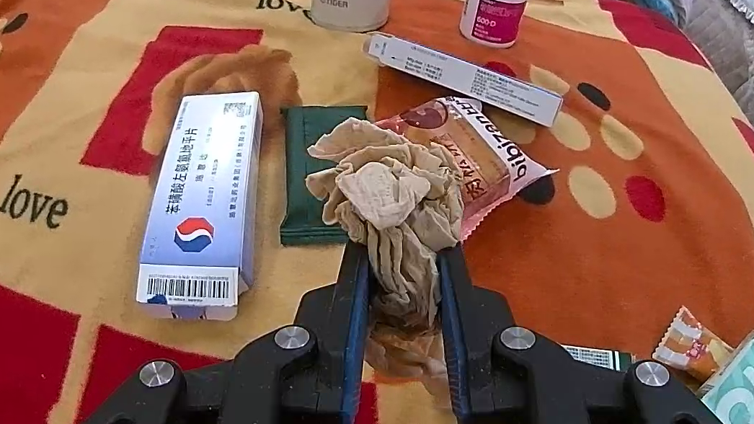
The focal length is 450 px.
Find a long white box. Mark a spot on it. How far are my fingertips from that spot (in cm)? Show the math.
Where the fingertips would meet: pixel (401, 265), depth ≈ 13.1 cm
Long white box: pixel (466, 75), depth ≈ 26.2 cm
Ahead = object depth - fingertip depth = 26.2 - 13.1 = 13.1 cm
Right of the fingertips ≈ 3.9 cm
Down from the fingertips ≈ -7.9 cm
Distance = √(ahead² + right² + down²) = √(13.1² + 3.9² + (-7.9)²) = 15.8 cm
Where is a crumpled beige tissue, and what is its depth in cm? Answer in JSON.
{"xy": [387, 197], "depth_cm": 11.0}
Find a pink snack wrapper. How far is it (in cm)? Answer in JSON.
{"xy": [473, 147], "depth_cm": 22.1}
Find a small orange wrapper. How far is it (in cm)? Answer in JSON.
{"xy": [693, 342], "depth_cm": 17.0}
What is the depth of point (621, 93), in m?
0.337
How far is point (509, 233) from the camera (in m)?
0.219
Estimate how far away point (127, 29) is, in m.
0.310
